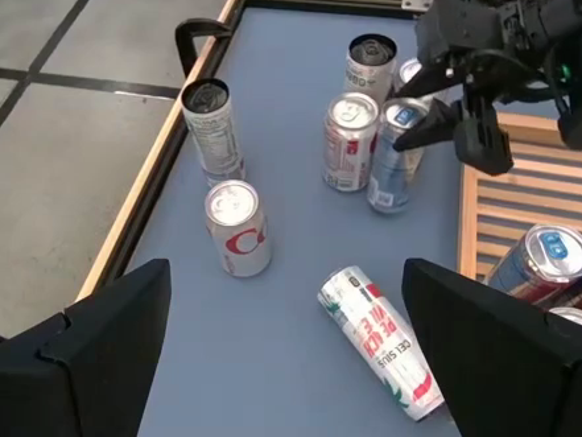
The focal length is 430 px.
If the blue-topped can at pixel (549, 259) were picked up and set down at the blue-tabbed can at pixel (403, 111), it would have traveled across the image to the left.
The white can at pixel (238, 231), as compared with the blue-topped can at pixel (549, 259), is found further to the left in the image.
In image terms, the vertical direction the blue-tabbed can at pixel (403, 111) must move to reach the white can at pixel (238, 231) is down.
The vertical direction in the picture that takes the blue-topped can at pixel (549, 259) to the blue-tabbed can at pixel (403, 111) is up.
